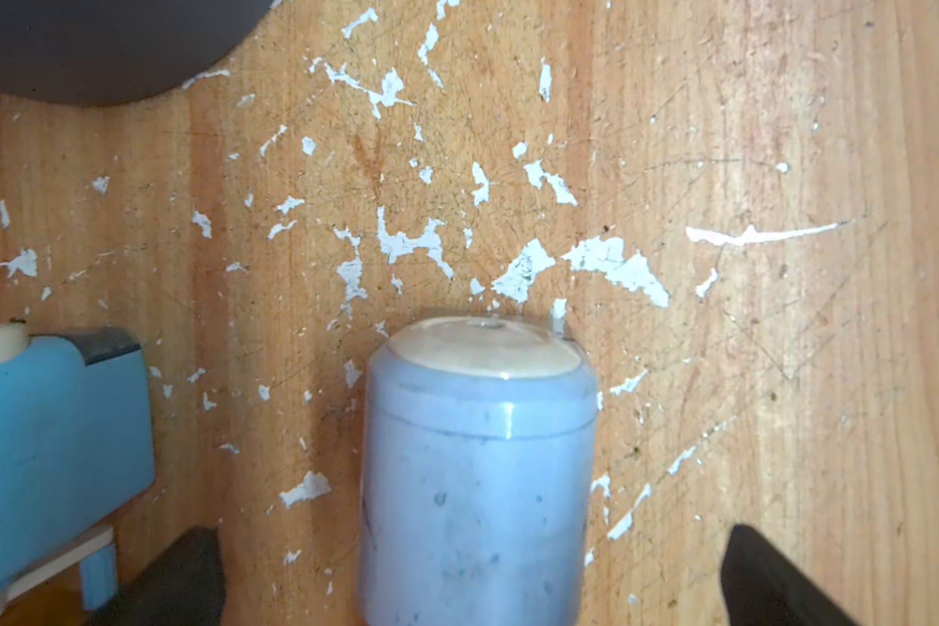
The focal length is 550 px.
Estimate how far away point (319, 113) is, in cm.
20.3
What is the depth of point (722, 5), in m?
0.189
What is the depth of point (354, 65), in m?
0.202
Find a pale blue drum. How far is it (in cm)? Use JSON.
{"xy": [476, 505], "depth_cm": 12.1}
